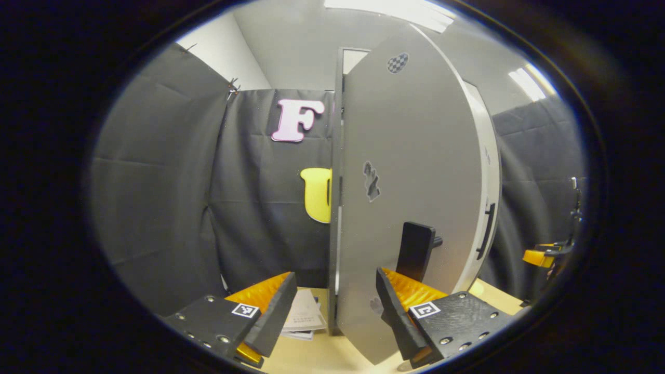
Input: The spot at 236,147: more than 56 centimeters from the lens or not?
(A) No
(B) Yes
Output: B
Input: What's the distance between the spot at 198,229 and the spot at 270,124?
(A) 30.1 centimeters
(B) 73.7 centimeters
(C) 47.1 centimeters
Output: B
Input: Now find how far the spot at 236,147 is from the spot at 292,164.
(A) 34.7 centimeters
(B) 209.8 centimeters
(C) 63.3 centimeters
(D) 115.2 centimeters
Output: A
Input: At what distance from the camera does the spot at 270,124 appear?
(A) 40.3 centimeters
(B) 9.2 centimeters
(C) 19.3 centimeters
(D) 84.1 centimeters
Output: D
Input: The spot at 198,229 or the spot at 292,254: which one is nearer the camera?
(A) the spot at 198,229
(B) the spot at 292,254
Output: A
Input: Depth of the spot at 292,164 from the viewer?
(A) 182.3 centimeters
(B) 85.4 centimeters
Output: B
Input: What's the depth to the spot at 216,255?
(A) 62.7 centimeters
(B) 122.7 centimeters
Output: A
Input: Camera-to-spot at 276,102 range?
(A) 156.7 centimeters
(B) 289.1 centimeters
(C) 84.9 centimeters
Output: C
